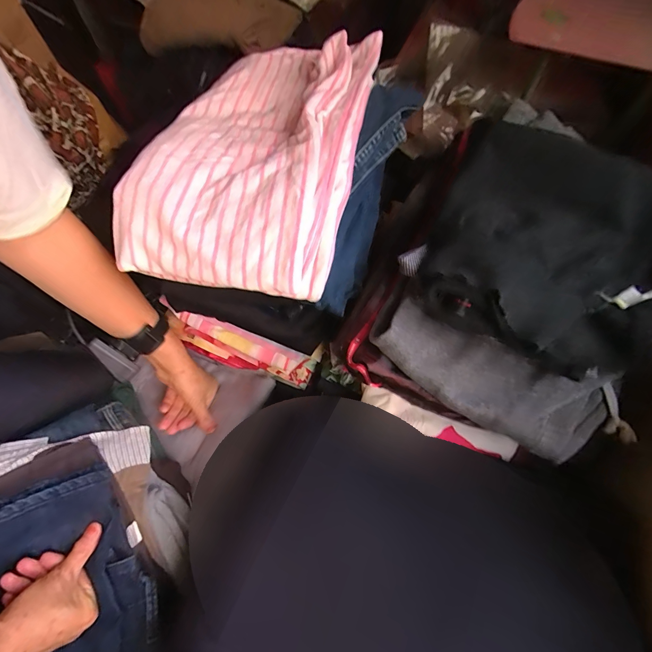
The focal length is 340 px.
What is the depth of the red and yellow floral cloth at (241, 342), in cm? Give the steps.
Edges: (159, 301), (323, 352)
Real span ≈ 27.8 cm
Span in the image = √((323 − 159)² + (352 − 301)²) = 172 px
Distance = focal length × real span ÷ span in the image = 340 × 27.8 ÷ 172 = 55.0 cm
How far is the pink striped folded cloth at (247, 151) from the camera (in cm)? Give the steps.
Edges: (112, 192), (349, 192)
Real span ≈ 28.1 cm
Span in the image = 349 − 112 = 237 px
Distance = focal length × real span ÷ span in the image = 340 × 28.1 ÷ 237 = 40.3 cm
